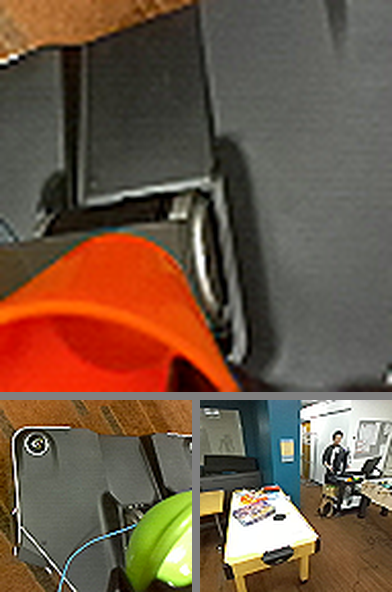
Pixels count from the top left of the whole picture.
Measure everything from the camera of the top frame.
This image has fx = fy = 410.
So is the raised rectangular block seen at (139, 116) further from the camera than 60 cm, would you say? Nope.
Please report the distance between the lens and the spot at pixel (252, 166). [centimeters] Around 42.0 cm.
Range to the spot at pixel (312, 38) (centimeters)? Around 42.0 cm.
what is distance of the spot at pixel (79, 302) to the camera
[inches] Around 3.8 in.
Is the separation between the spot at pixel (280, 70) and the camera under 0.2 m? Nope.
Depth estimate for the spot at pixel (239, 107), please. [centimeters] Around 43.2 cm.
